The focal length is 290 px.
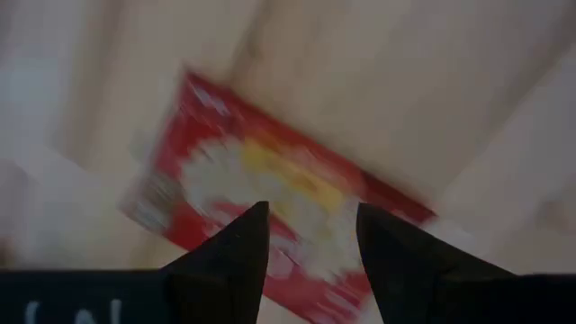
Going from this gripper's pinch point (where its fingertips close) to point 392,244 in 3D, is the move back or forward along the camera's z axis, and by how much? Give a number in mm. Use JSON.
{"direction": "back", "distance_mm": 35}

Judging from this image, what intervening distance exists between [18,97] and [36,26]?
0.157ft

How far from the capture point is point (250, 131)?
172 mm

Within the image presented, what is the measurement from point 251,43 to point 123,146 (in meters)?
0.105

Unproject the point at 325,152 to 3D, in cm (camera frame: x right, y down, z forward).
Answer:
(2.0, -0.7, 17.0)

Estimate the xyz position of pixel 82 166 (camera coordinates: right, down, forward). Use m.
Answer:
(-0.140, 0.001, 0.194)

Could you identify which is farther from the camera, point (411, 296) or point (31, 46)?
point (31, 46)

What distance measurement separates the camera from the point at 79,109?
7.19 inches

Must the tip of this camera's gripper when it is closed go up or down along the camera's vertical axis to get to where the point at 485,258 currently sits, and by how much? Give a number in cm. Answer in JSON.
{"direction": "down", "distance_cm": 3.9}

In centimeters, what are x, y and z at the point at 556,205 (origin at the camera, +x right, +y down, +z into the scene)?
(15.2, 2.3, 16.4)

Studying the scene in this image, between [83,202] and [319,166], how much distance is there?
0.547ft

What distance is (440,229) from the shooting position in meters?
0.176

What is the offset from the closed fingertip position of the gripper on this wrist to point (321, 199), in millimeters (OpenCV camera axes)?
(9, 2, 67)

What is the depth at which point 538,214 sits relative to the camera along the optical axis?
0.167 meters

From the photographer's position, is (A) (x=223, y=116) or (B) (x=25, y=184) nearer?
(A) (x=223, y=116)

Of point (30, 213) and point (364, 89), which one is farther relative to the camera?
point (30, 213)

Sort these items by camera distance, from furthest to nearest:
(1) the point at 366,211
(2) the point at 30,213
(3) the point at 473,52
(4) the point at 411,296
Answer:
(2) the point at 30,213 → (3) the point at 473,52 → (1) the point at 366,211 → (4) the point at 411,296

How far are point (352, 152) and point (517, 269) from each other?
127 millimetres

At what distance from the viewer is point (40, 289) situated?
1.32 inches

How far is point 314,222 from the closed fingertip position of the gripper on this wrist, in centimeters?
7.8

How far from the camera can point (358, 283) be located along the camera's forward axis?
0.628 feet

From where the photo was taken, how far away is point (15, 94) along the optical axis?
0.607 ft

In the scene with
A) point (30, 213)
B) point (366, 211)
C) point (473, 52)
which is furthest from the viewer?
point (30, 213)

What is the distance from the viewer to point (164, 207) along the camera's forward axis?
7.67 inches

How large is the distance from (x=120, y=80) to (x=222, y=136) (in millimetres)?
71

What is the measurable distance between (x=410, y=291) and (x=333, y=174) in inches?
4.16

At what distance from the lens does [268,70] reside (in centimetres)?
16.3
